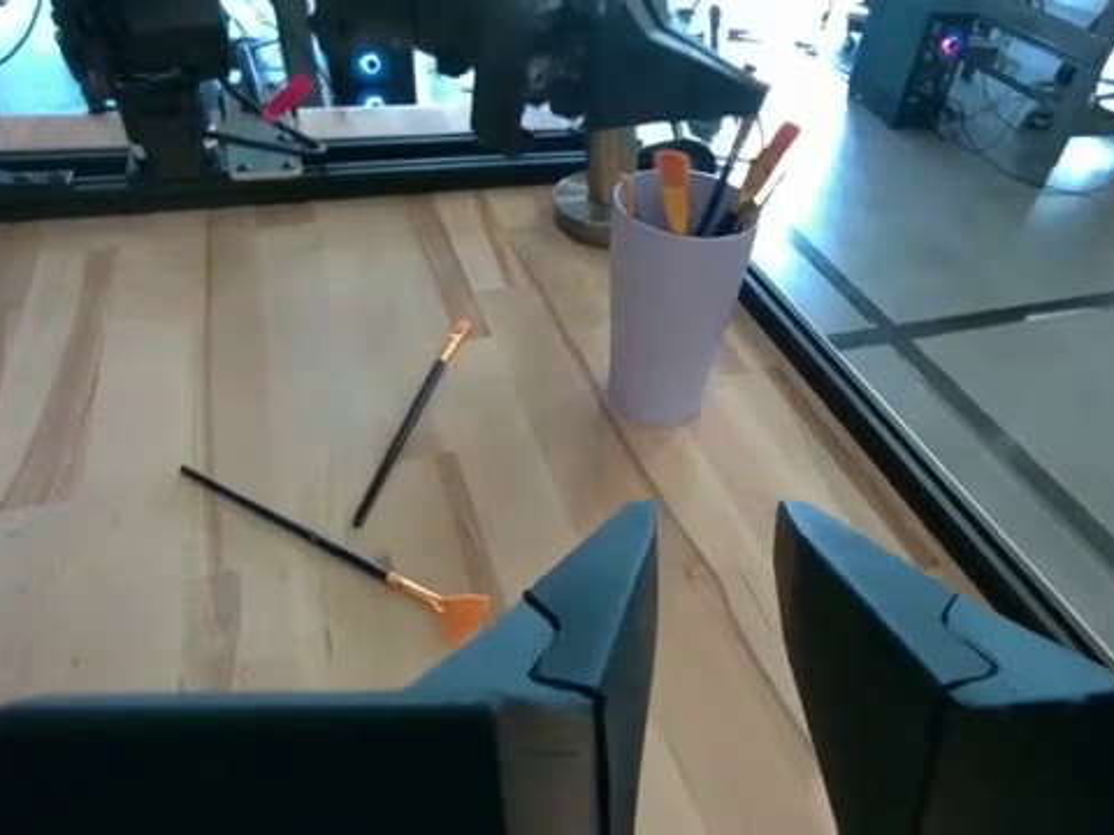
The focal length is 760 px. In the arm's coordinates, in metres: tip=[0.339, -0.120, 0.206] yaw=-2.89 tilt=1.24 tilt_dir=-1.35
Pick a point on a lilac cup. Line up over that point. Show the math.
Lilac cup: at (669, 325)
Going straight down, the gripper lands: below the picture
Error right in the picture ≈ 0.007 m
Error up in the picture ≈ 0.263 m
Picture right, in the arm's axes = (cos(yaw), sin(yaw)) = (cos(-2.89), sin(-2.89)) = (-0.969, -0.249)
Picture up, in the arm's axes = (-sin(yaw), cos(yaw)) = (0.249, -0.969)
Move = error right × picture right + error up × picture up = 0.007 × (-0.969, -0.249) + 0.263 × (0.249, -0.969) = (0.059, -0.257) m
Target = tip + move = (0.339, -0.120) + (0.059, -0.257) = (0.398, -0.377) m
Length of the move = √(0.059² + (-0.257)²) = 0.264 m
Lined up before moving (within 0.02 m)? 0.264 ≥ 0.02, so no
